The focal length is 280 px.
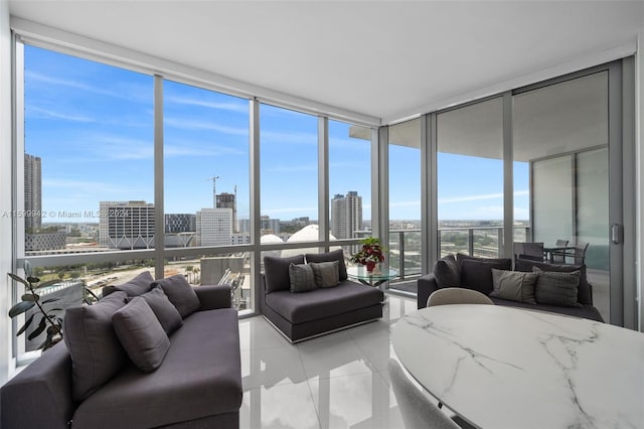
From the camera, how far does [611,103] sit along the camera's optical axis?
2820mm

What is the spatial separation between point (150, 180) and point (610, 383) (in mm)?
3633

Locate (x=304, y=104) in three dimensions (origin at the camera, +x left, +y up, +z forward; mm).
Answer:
(249, 1557, 3889)

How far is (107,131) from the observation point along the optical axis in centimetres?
282

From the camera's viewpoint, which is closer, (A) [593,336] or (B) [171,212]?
(A) [593,336]

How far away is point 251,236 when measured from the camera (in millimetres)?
3676

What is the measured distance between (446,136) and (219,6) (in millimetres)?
3343

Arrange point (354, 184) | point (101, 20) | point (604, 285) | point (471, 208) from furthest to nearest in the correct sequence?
point (354, 184), point (471, 208), point (604, 285), point (101, 20)

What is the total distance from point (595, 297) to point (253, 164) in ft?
13.6

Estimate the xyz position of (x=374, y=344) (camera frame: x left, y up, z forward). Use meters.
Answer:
(-0.53, -1.32, 2.79)

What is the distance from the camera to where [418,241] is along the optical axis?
14.4 ft

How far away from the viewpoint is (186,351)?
1818 mm

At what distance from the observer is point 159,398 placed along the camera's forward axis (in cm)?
140

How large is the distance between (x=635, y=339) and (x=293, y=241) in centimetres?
338

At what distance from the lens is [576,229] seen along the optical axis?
306 centimetres

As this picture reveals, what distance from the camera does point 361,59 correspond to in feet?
9.50

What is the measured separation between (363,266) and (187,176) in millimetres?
2614

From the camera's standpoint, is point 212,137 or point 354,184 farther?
point 354,184

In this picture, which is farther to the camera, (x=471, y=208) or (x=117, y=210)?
(x=471, y=208)

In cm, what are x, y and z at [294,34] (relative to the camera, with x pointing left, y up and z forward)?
(25, 162, 248)

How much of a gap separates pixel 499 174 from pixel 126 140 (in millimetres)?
4443

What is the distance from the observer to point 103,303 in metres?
1.71

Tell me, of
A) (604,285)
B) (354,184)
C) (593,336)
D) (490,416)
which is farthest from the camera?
(354,184)
